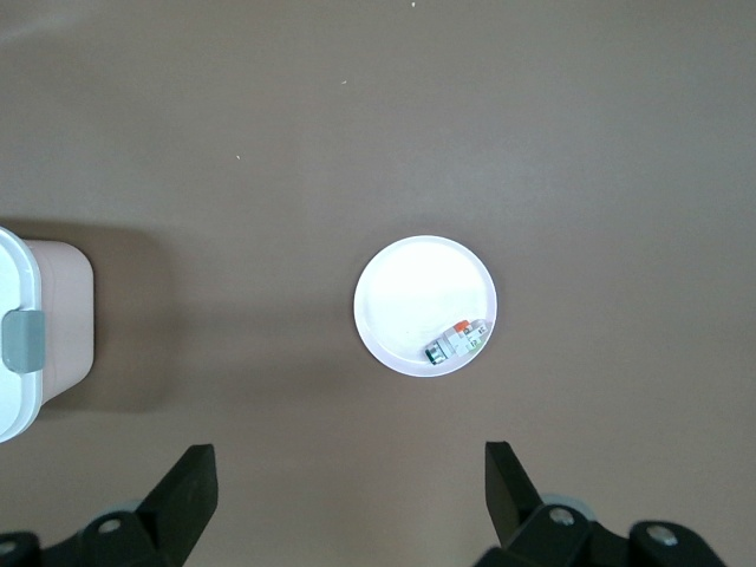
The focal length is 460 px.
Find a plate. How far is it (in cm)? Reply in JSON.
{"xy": [423, 284], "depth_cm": 60.2}
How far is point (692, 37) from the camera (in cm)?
56.3
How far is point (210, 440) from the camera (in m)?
0.634
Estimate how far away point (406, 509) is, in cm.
63.7
